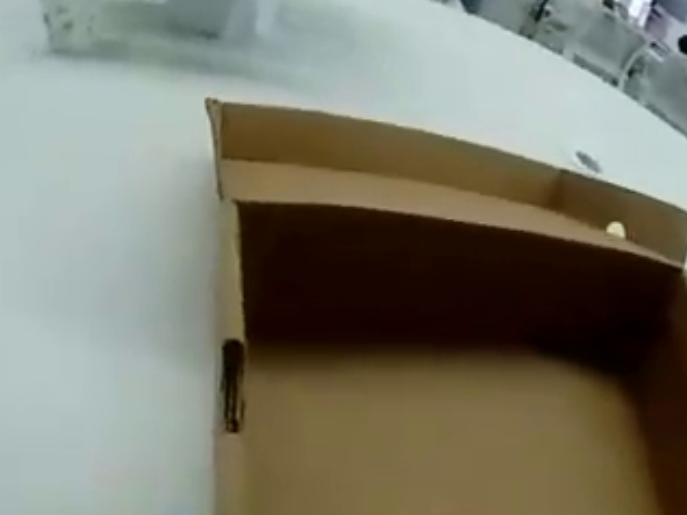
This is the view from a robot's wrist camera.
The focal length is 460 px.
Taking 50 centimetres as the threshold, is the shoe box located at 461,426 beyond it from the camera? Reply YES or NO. NO
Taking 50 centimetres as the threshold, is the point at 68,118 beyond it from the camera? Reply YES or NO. NO
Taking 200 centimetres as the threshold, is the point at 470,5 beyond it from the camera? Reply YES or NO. YES
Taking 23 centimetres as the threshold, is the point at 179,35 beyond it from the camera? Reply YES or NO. YES
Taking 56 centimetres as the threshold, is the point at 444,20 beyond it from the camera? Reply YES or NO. YES
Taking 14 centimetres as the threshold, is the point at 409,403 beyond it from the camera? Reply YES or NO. YES
